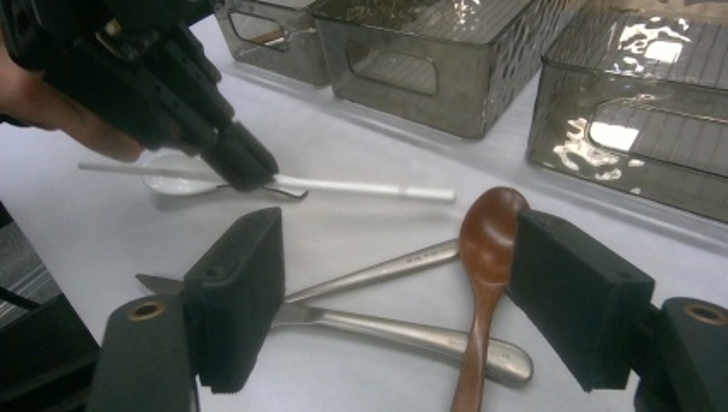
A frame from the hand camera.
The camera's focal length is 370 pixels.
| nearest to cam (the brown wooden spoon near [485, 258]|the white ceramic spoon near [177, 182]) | brown wooden spoon |
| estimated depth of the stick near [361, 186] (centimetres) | 26.4 |
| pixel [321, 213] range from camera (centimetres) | 26.2 |
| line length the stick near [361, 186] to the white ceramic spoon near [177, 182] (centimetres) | 14.6 |
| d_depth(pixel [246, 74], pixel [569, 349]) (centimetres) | 33.0 |
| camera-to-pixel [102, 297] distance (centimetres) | 24.4 |
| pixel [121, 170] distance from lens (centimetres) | 33.2 |
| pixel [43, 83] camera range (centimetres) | 15.9 |
